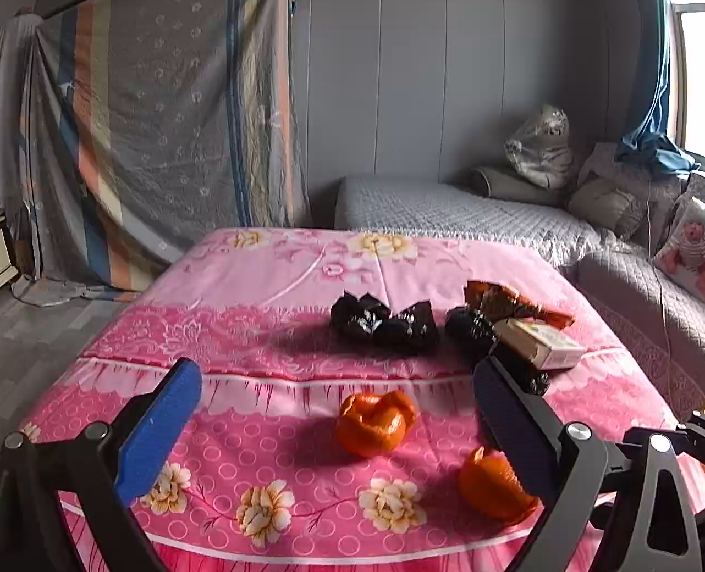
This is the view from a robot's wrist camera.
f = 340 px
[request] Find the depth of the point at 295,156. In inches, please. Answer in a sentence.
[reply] The point at 295,156 appears at a camera distance of 58.0 inches.
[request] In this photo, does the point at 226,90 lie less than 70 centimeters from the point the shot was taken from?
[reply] No
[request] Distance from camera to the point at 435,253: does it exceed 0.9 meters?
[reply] No
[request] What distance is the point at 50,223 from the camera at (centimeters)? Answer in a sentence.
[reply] The point at 50,223 lies at roughly 131.8 centimeters from the camera.
